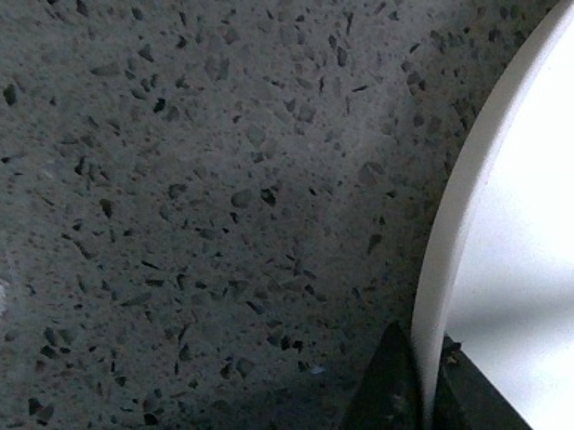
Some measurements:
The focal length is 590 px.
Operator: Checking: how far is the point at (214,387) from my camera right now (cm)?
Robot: I'd estimate 9.3 centimetres.
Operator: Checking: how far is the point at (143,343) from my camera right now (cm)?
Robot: I'd estimate 8.8 centimetres.
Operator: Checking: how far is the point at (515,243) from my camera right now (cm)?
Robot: I'd estimate 10.5 centimetres.
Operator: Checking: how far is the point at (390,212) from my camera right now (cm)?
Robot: I'd estimate 9.8 centimetres.
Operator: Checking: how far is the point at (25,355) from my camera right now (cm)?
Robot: I'd estimate 8.4 centimetres.
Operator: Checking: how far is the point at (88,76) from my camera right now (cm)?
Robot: I'd estimate 8.2 centimetres.
